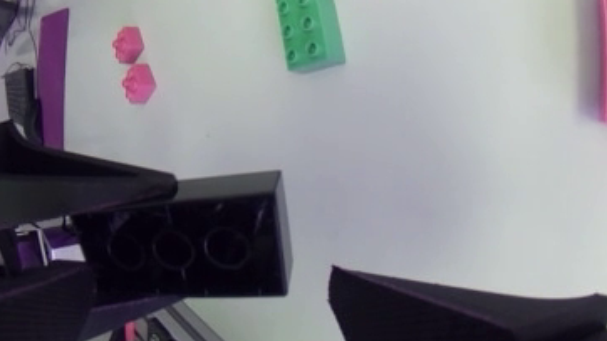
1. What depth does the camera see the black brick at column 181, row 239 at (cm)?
10.2
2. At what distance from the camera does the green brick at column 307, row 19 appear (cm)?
21.0
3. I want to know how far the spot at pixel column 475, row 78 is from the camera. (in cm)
17.5
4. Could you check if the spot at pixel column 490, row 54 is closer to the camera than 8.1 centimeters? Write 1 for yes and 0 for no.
0
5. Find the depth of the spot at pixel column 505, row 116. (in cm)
16.8
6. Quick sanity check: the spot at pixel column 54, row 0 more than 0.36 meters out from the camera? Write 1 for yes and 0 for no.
1
